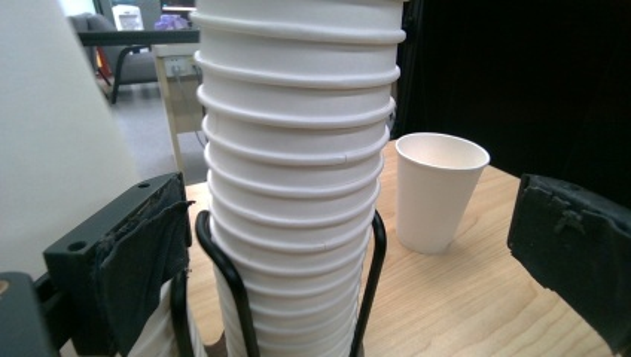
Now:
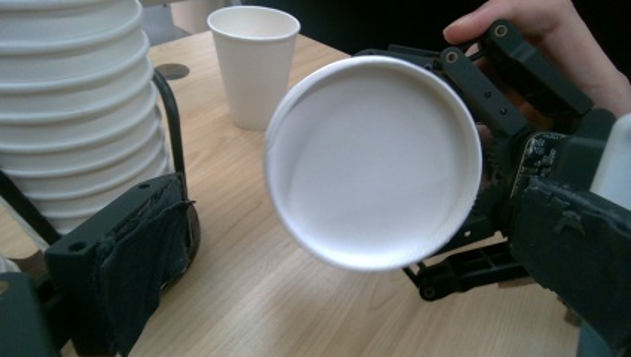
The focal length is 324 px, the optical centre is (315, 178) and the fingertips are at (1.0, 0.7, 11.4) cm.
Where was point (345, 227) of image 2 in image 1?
out of view
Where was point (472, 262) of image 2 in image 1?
out of view
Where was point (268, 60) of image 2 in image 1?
[450, 189]
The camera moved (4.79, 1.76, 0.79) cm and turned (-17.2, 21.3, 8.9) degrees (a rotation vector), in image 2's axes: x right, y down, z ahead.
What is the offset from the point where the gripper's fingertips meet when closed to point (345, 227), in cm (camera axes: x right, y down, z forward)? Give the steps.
In image 1: out of view, so can't triangulate
Depth by eye ≈ 9.6 cm
Right of the camera = (x - centre x) × depth / focal length = (345 - 315) × 9.6 / 324 = 0.9 cm
Down from the camera = (y - centre y) × depth / focal length = (227 - 178) × 9.6 / 324 = 1.5 cm
From the fingertips = (right, down, depth) - fingertips = (0.9, 1.5, 9.6) - (1.0, 0.7, 11.4) = (-0.1, 0.8, -1.8) cm
Between the fingers? yes
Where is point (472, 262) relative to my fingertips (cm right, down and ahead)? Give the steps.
In image 1: out of view, so can't triangulate
Depth by eye ≈ 15.2 cm
Right of the camera = (x - centre x) × depth / focal length = (472 - 315) × 15.2 / 324 = 7.4 cm
Down from the camera = (y - centre y) × depth / focal length = (262 - 178) × 15.2 / 324 = 3.9 cm
From the fingertips = (right, down, depth) - fingertips = (7.4, 3.9, 15.2) - (1.0, 0.7, 11.4) = (6.4, 3.2, 3.8) cm
Between the fingers? no
